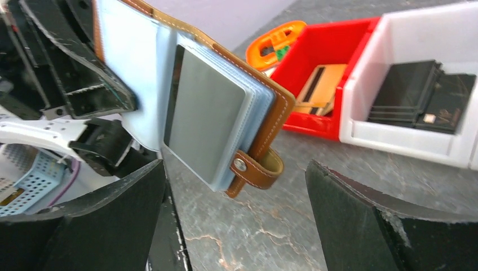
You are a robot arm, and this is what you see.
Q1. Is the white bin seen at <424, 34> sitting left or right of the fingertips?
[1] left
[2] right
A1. [2]

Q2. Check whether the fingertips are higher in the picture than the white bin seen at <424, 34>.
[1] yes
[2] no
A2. [2]

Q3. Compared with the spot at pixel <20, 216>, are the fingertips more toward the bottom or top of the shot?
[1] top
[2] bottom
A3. [1]

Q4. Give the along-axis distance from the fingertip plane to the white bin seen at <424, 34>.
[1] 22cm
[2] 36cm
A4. [1]

